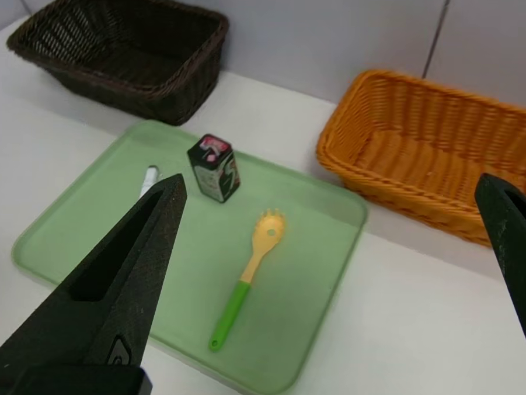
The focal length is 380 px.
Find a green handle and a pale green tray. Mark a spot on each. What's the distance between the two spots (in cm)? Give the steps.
Green handle: at (235, 302), depth ≈ 40.6 cm
Pale green tray: at (258, 362), depth ≈ 38.2 cm
Offset in the image plane ≈ 6.1 cm
Depth offset = 40.6 − 38.2 = 2.4 cm
Total distance = √(offset in the image plane² + depth offset²) = √(6.1² + 2.4²) = 6.6 cm
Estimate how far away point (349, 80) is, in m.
0.568
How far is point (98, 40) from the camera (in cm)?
66.7
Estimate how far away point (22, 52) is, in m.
0.525
